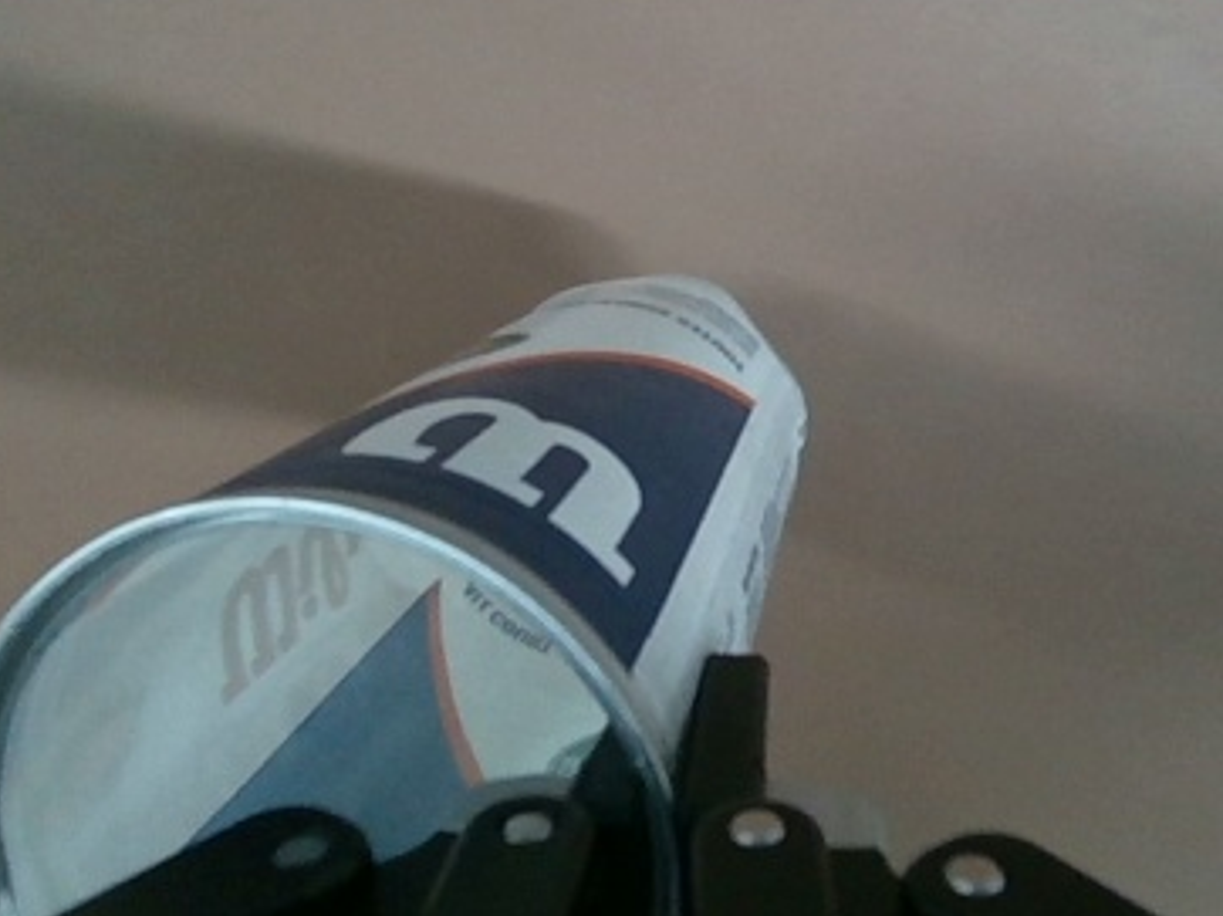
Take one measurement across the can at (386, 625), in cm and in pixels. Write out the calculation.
Physical size ≈ 7.0 cm
Endpoints: (61, 562), (695, 686)
Size in pixels = sqrt((695 - 61)^2 + (686 - 562)^2) = 646 px
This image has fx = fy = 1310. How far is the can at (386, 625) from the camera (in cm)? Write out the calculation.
Depth = focal length * physical size / size in pixels = 1310 * 7.0 / 646 = 14.2 cm
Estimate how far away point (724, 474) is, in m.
0.198
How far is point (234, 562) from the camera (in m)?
0.179
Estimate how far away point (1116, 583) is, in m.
0.446
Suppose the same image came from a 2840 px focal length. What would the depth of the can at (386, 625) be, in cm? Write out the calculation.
Depth = focal length * physical size / size in pixels = 2840 * 7.0 / 646 = 30.8 cm
